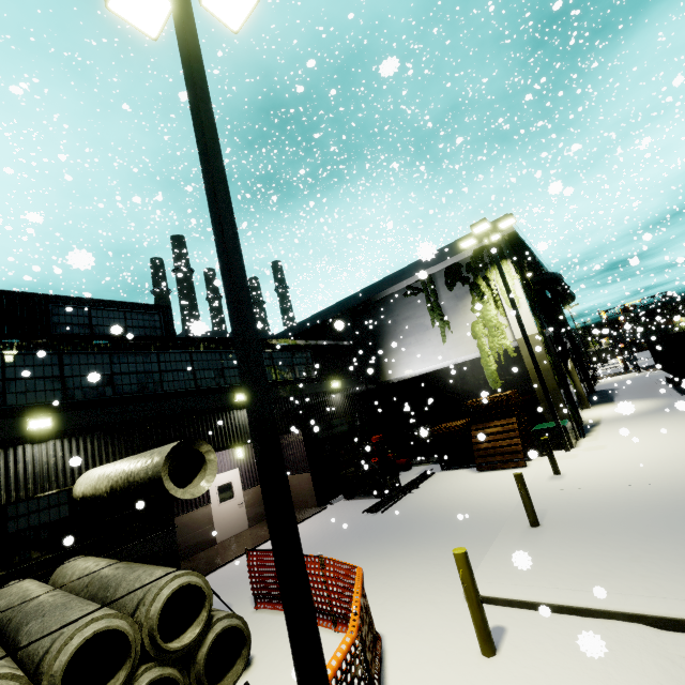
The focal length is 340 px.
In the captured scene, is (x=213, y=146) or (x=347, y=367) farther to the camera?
(x=347, y=367)

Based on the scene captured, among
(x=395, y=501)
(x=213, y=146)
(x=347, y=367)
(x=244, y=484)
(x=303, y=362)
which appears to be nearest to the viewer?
(x=213, y=146)

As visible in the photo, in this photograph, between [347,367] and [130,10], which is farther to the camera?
[347,367]

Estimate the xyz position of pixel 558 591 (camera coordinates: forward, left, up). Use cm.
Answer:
(533, -336, -387)

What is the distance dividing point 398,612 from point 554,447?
36.2 ft

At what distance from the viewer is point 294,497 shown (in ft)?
52.1

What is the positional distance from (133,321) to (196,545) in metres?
9.37

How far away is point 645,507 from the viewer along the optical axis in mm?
7332

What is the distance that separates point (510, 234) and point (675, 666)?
16.4 metres

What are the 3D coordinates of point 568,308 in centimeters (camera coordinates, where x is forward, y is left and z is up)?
(4441, -2935, 437)

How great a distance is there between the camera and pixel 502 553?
693cm

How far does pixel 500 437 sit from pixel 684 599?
9.97 meters

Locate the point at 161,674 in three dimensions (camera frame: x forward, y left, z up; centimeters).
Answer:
(472, 250, -458)

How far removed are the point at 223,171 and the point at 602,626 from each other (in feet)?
24.6

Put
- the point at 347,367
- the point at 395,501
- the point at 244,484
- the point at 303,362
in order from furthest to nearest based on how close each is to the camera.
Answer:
1. the point at 347,367
2. the point at 303,362
3. the point at 244,484
4. the point at 395,501

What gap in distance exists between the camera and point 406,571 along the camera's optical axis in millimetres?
7562

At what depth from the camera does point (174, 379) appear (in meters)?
12.2

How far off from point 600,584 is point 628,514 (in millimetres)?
2852

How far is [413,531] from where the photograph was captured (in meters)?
9.73

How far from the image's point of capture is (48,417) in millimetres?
9023

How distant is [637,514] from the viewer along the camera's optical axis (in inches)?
281

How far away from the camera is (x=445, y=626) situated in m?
5.45

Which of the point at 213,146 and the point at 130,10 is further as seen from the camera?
the point at 130,10
